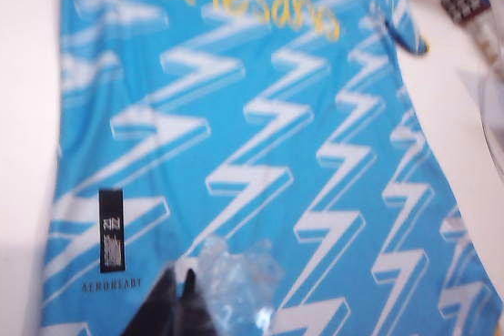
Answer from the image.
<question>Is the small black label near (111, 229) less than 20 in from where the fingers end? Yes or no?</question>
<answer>yes</answer>
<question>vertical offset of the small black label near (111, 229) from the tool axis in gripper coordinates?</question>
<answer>down by 4.7 in</answer>
